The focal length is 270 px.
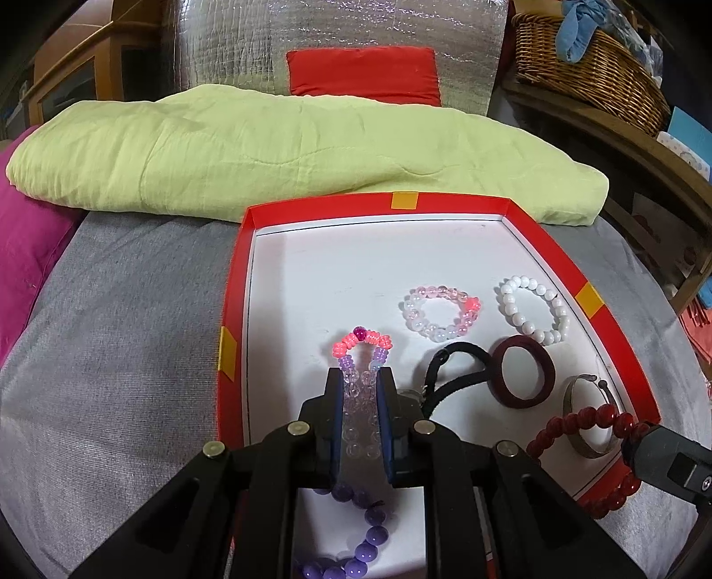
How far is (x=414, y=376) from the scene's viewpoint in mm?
139

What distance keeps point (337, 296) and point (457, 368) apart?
3.38 inches

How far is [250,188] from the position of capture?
0.204 metres

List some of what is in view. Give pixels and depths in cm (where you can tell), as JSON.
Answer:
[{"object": "folded green blanket", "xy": [267, 147], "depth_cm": 19.7}, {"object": "red cushion", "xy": [363, 71], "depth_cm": 50.9}, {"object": "white bead bracelet", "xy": [532, 310]}, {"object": "red tray", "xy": [234, 285], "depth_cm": 14.8}, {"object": "magenta cushion", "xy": [27, 250]}, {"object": "black hair tie", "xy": [454, 370]}]

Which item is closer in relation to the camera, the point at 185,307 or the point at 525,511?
the point at 525,511

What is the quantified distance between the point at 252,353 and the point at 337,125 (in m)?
0.224

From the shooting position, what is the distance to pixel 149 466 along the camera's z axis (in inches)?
3.73

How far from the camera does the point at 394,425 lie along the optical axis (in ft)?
0.263

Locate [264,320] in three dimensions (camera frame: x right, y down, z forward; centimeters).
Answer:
(-5.5, 0.9, 16.0)

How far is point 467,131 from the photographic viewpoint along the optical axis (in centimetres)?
29.1

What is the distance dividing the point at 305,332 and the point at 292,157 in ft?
0.501

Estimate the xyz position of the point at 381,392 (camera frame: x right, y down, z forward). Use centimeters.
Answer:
(1.0, 3.4, 10.4)

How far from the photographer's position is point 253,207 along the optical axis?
0.199 meters

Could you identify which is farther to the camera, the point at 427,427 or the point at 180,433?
the point at 180,433

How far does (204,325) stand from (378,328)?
0.371 ft

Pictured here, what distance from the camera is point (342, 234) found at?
0.718 feet

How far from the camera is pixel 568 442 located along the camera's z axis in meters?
0.109

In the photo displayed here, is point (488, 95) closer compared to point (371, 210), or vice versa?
point (371, 210)
